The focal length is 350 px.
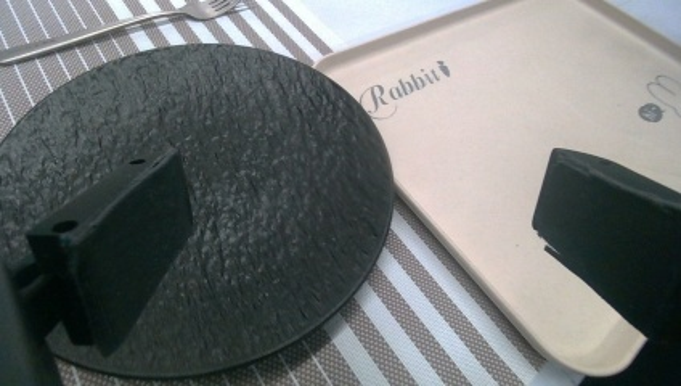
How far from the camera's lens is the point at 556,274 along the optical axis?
0.211m

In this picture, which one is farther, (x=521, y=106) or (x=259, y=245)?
(x=521, y=106)

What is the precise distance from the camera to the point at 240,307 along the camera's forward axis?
0.516 feet

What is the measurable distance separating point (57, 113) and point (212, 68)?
9.3 centimetres

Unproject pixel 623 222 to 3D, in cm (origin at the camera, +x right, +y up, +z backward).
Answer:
(5.6, -0.6, -6.8)

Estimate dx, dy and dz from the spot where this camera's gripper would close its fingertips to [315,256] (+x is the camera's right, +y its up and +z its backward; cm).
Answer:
(-1.7, -3.6, -6.8)

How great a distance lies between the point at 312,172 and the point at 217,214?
0.191 feet

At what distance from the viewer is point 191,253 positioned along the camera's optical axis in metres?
0.172

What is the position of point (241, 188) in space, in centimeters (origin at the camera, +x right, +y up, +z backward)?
(-5.6, 0.2, -19.7)

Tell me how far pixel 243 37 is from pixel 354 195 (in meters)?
0.181

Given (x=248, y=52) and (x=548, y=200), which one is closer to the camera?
(x=548, y=200)

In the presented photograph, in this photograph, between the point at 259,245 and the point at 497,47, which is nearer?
the point at 259,245

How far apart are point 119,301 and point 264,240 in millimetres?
117

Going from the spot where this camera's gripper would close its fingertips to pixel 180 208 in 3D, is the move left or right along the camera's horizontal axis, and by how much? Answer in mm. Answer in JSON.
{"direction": "left", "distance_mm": 42}

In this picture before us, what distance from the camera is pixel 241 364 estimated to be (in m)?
0.141

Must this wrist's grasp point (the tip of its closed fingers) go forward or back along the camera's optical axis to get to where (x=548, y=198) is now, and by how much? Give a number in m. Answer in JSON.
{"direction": "back", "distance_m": 0.023}

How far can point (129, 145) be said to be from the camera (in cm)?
20.1

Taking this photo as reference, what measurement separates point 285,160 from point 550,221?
15.5cm

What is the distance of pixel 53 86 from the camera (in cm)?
23.4

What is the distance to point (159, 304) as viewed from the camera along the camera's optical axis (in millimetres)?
154

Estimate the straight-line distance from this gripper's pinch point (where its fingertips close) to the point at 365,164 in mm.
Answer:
103

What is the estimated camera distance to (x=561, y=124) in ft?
0.931

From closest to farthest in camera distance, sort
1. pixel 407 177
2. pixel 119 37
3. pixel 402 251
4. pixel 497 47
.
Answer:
pixel 402 251
pixel 407 177
pixel 119 37
pixel 497 47

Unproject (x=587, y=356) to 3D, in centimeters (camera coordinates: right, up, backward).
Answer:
(13.1, -8.7, -18.4)

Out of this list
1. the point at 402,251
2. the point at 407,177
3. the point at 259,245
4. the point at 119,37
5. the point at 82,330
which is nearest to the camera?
the point at 82,330

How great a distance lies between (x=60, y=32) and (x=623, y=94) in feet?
1.570

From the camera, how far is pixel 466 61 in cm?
30.8
